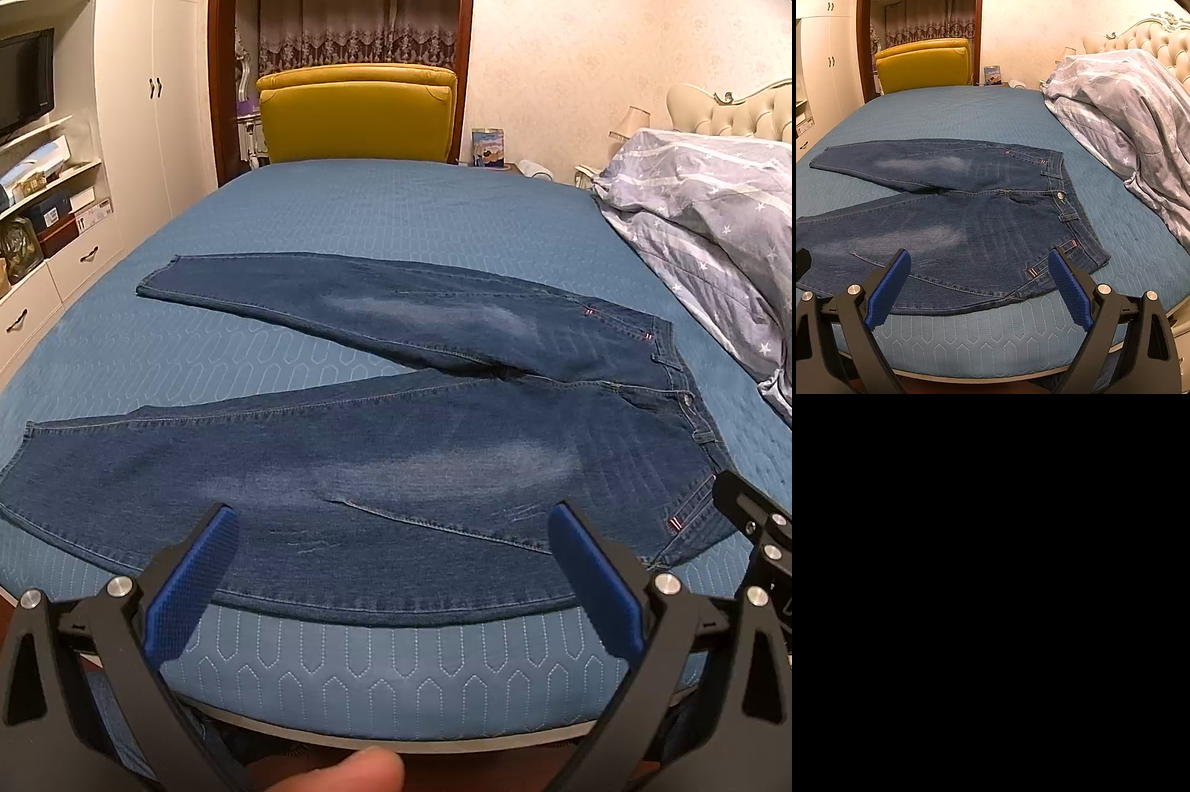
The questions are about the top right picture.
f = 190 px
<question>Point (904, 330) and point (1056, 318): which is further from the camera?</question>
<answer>Point (1056, 318) sits farther back.</answer>
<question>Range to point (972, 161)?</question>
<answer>Roughly 491 mm from the viewpoint.</answer>
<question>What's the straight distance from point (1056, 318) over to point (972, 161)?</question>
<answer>That's roughly 412 mm.</answer>
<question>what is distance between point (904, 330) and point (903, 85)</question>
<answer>Around 1794 mm, point to point.</answer>
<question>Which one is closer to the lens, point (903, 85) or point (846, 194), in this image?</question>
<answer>Point (846, 194) is closer.</answer>
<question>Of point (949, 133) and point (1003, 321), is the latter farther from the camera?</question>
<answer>no</answer>
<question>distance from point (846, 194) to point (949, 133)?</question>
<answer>Somewhere around 430 mm.</answer>
